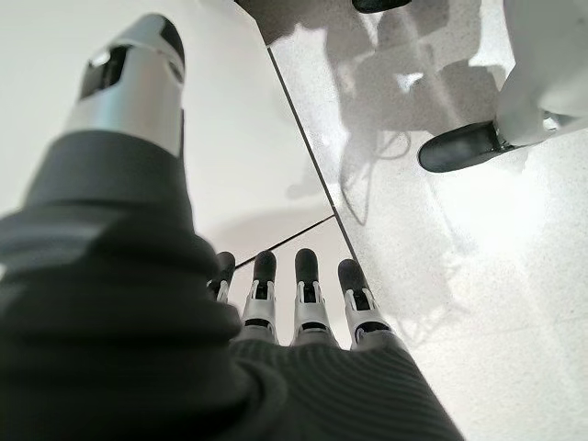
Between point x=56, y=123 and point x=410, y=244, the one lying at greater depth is point x=410, y=244.
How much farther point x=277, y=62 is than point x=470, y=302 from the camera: 8.2 centimeters.
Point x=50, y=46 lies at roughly 18.3 centimeters from the camera.
